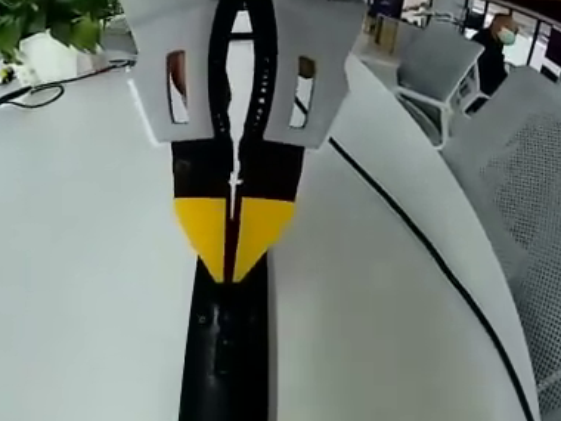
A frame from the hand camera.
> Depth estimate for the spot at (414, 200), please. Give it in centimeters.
It's roughly 24.1 centimeters from the lens.
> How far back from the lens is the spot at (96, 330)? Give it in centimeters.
13.4 centimeters or so.
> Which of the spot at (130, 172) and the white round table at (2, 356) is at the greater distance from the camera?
I'd go with the spot at (130, 172).
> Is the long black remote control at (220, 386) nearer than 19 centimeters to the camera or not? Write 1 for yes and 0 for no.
1
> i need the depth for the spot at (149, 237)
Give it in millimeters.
That's 185 millimeters.
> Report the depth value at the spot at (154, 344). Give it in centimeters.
I'd estimate 13.3 centimeters.
